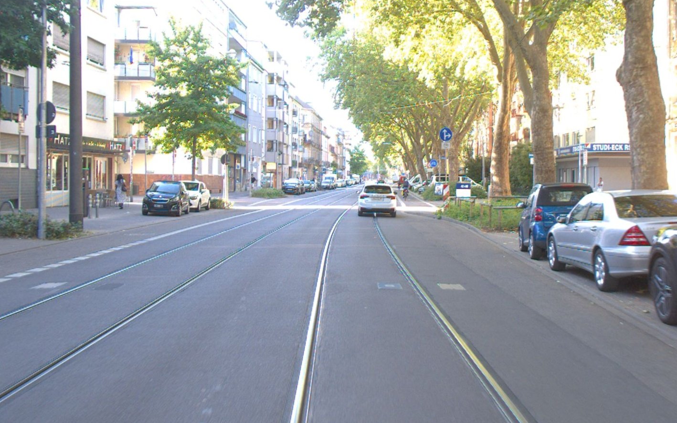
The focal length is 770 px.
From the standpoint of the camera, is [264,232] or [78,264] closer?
[78,264]

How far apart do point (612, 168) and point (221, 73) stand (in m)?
30.6

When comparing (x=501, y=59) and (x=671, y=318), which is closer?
(x=671, y=318)

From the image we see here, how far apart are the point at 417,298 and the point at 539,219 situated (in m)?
6.56

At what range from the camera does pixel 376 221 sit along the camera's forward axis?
29795mm

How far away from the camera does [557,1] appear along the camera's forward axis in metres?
17.4

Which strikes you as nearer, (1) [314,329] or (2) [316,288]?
(1) [314,329]

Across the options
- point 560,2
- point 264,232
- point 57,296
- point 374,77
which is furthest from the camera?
point 374,77

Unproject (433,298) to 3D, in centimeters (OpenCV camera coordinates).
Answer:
(127, 111, 1031)

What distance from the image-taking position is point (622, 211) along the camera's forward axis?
1061 centimetres

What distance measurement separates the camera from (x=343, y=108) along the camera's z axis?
75.3 m

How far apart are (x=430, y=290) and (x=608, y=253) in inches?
104

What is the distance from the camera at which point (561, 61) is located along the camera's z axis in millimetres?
47219

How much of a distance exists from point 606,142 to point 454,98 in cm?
1705

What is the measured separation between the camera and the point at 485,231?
24.7 metres

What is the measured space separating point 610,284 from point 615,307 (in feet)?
4.16

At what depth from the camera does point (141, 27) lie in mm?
62838

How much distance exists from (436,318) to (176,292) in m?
3.97

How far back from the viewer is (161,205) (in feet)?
110

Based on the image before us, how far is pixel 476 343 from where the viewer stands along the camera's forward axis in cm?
745

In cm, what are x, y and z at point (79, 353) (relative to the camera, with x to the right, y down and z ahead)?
(-240, 125, 734)

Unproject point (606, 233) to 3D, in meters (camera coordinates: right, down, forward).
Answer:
(3.95, 0.31, 11.19)

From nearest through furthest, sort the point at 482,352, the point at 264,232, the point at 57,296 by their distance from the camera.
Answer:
the point at 482,352, the point at 57,296, the point at 264,232
